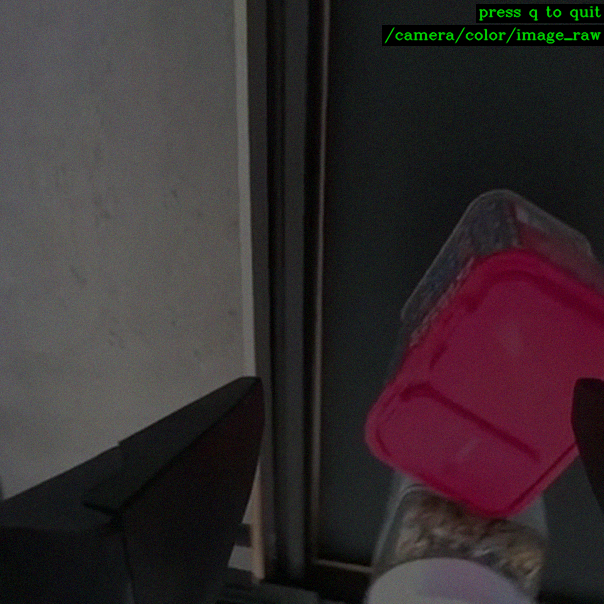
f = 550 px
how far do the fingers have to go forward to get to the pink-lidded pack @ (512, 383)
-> 1.3 cm
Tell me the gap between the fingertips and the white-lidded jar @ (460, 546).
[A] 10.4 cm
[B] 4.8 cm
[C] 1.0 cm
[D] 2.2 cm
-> B
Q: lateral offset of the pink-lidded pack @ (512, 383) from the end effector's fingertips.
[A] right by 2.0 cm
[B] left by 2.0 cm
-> A
